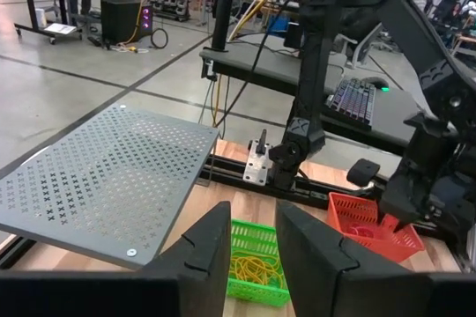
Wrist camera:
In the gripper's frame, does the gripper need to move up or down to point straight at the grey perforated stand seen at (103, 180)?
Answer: down
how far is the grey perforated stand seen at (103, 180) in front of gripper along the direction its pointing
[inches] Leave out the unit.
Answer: 9.6
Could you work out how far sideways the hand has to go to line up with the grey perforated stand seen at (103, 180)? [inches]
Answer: 6.9 to the left
